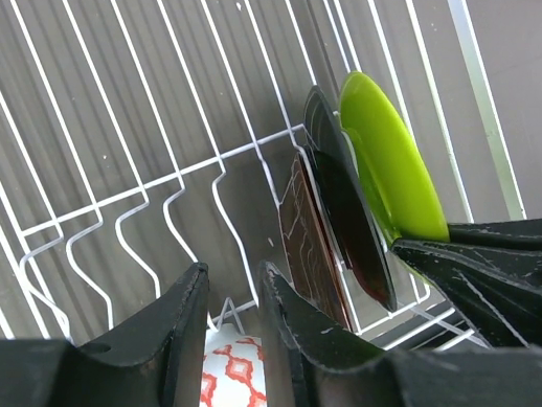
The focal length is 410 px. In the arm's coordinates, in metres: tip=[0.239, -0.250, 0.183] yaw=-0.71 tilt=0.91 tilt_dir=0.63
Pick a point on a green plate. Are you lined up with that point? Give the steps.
Green plate: pixel (394, 177)
Spot straight below the gripper: (172, 245)
Gap right in the picture ≈ 0.095 m
Gap up in the picture ≈ 0.040 m
Picture right, in the arm's axes = (cos(yaw), sin(yaw)) = (cos(-0.71), sin(-0.71)) = (0.758, -0.652)
Picture up, in the arm's axes = (-sin(yaw), cos(yaw)) = (0.652, 0.758)
Move = gap right × picture right + gap up × picture up = 0.095 × (0.758, -0.652) + 0.040 × (0.652, 0.758) = (0.098, -0.032) m
New position = tip + move = (0.239, -0.250) + (0.098, -0.032) = (0.337, -0.282) m
Distance to move = √(0.098² + (-0.032)²) = 0.103 m
Lined up (within 0.02 m)? 0.103 ≥ 0.02, so no
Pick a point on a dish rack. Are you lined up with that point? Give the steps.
Dish rack: pixel (71, 109)
Spot straight below the gripper: (172, 245)
Gap right in the picture ≈ -0.071 m
Gap up in the picture ≈ 0.097 m
Picture right, in the arm's axes = (cos(yaw), sin(yaw)) = (cos(-0.71), sin(-0.71)) = (0.758, -0.652)
Picture up, in the arm's axes = (-sin(yaw), cos(yaw)) = (0.652, 0.758)
Move = gap right × picture right + gap up × picture up = -0.071 × (0.758, -0.652) + 0.097 × (0.652, 0.758) = (0.009, 0.120) m
New position = tip + move = (0.239, -0.250) + (0.009, 0.120) = (0.248, -0.130) m
Distance to move = √(0.009² + 0.120²) = 0.120 m
Lined up (within 0.02 m)? 0.120 ≥ 0.02, so no
